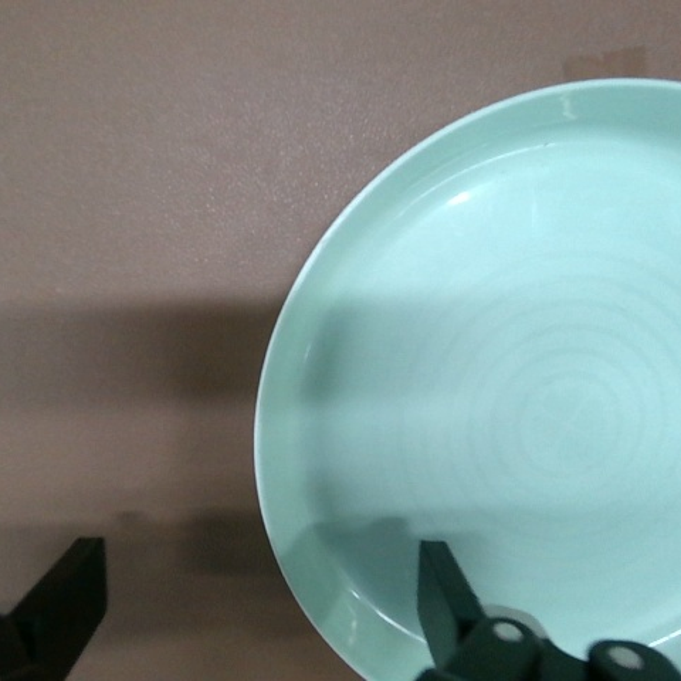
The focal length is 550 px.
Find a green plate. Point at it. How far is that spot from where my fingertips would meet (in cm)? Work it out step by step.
Where the fingertips would meet: at (263, 554), depth ≈ 16.4 cm
Green plate: at (507, 369), depth ≈ 15.8 cm
Ahead = object depth - fingertip depth = 15.8 - 16.4 = -0.6 cm
Right of the fingertips ≈ 7.0 cm
Down from the fingertips ≈ -5.6 cm
Total distance = √(ahead² + right² + down²) = √((-0.6)² + 7.0² + (-5.6)²) = 9.0 cm
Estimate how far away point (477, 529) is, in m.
0.165
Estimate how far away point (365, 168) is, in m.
0.150
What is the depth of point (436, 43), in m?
0.145
